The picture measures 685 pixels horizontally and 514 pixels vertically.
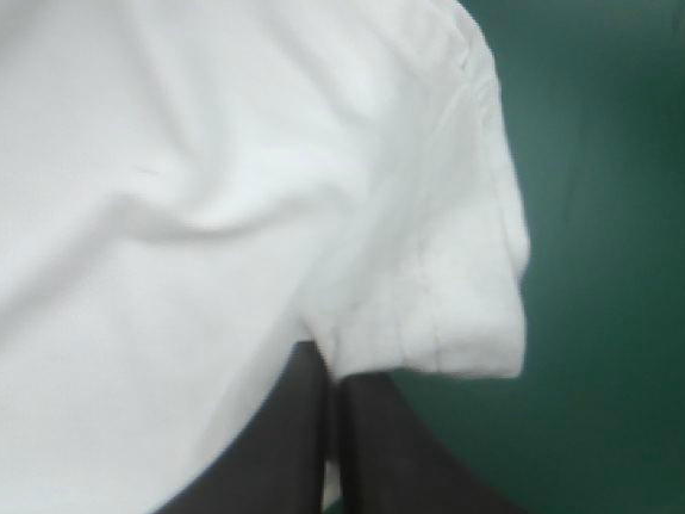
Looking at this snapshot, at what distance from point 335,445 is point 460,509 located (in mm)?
53

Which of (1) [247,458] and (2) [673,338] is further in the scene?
(2) [673,338]

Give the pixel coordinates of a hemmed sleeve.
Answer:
(458, 316)

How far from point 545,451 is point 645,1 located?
186 millimetres

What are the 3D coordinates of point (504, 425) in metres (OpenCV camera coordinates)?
(0.066, 0.068, 0.246)

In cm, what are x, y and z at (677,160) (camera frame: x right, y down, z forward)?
(13.4, -3.9, 24.0)

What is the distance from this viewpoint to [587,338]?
0.803ft

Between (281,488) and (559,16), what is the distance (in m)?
0.23

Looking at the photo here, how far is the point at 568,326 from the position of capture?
244 millimetres

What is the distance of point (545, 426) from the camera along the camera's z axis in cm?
24.6

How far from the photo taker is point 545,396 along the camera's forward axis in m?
0.24

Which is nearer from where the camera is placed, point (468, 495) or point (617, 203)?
point (468, 495)

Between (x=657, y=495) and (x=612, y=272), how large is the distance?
0.09 meters

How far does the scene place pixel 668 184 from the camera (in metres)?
0.24

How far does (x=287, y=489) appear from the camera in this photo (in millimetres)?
70

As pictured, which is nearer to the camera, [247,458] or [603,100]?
[247,458]

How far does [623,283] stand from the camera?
243 millimetres

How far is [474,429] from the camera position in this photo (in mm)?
246
